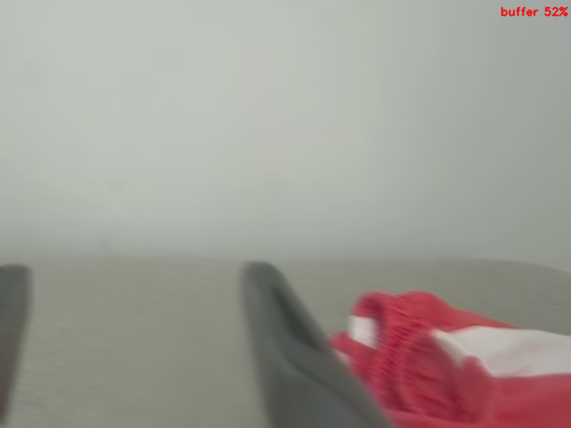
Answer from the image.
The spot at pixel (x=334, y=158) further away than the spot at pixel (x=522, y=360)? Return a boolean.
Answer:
true
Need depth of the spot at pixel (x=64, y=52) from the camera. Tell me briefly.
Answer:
Approximately 48.2 cm.
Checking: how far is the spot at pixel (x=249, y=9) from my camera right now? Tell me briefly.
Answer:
Close to 47.7 cm.
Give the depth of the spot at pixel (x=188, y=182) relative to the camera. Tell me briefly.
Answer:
Looks like 56.7 cm.
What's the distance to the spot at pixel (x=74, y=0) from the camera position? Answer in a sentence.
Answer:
I'd say 45.8 cm.
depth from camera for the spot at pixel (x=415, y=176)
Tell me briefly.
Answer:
Approximately 57.7 cm.
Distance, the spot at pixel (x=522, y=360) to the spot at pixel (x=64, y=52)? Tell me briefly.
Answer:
Estimated: 43.8 cm.
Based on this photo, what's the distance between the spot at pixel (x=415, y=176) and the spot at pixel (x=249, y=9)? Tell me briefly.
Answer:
23.4 cm or so.
